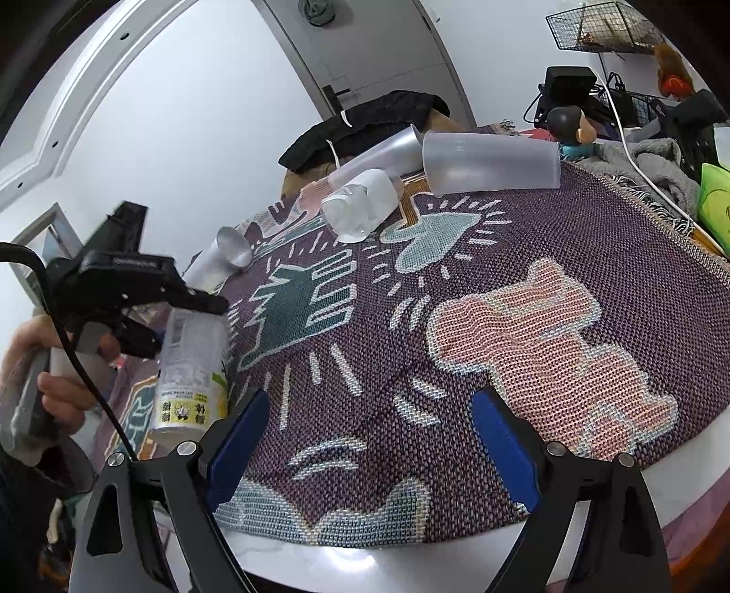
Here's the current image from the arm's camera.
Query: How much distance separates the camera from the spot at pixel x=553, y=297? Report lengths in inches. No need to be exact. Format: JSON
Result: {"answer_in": 6}
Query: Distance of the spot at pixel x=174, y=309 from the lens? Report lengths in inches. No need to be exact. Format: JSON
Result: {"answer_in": 8}
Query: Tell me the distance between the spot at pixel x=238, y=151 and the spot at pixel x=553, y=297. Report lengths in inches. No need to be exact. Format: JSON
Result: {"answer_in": 76}
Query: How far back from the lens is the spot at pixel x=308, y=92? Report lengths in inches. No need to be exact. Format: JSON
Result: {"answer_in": 50}
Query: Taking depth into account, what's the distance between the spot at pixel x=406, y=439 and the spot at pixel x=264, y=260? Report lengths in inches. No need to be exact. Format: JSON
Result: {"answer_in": 15}
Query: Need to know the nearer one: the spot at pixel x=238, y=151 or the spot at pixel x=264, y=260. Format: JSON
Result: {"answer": "spot at pixel x=264, y=260"}
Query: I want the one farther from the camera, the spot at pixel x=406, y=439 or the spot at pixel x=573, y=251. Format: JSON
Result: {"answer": "spot at pixel x=573, y=251"}
